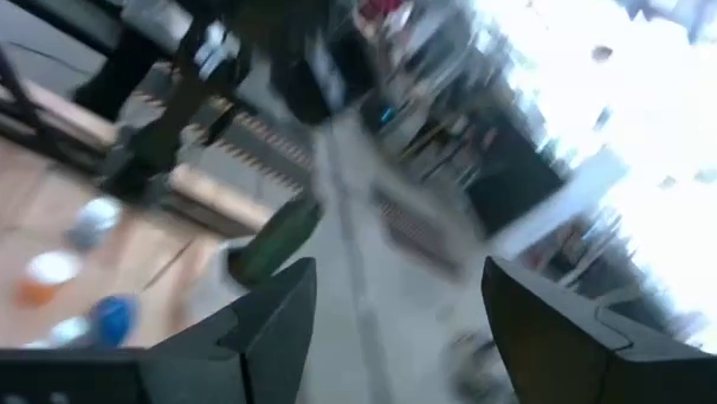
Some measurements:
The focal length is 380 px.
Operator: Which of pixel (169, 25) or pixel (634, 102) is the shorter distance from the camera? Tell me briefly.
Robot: Looking at pixel (169, 25) and pixel (634, 102), the camera sits closer to pixel (169, 25).
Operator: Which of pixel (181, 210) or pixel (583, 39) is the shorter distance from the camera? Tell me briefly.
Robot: Looking at pixel (181, 210) and pixel (583, 39), the camera sits closer to pixel (181, 210).
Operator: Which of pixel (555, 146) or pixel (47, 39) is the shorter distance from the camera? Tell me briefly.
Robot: Looking at pixel (555, 146) and pixel (47, 39), the camera sits closer to pixel (47, 39).
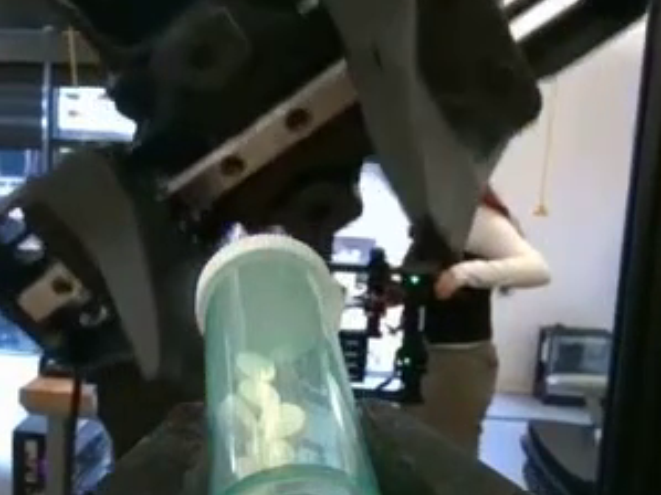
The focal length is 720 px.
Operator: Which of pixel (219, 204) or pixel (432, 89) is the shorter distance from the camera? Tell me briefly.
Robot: Looking at pixel (219, 204) and pixel (432, 89), the camera sits closer to pixel (432, 89).
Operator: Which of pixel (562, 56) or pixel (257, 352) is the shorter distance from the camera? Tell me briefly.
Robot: Looking at pixel (562, 56) and pixel (257, 352), the camera sits closer to pixel (257, 352).
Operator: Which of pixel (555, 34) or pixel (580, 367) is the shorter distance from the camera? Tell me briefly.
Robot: Looking at pixel (555, 34) and pixel (580, 367), the camera sits closer to pixel (555, 34).
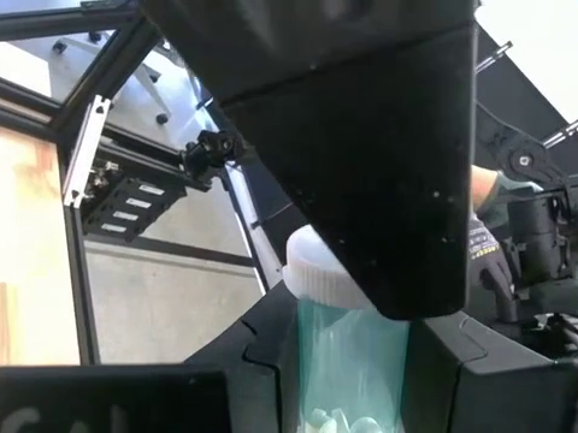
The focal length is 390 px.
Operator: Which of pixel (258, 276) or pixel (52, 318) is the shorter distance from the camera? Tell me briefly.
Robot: Looking at pixel (258, 276) and pixel (52, 318), the camera sits closer to pixel (52, 318).
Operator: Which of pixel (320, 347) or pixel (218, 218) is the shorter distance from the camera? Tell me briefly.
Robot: Looking at pixel (320, 347) and pixel (218, 218), the camera sits closer to pixel (320, 347).
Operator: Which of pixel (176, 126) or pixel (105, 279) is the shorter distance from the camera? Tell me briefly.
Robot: Looking at pixel (176, 126) and pixel (105, 279), the camera sits closer to pixel (105, 279).
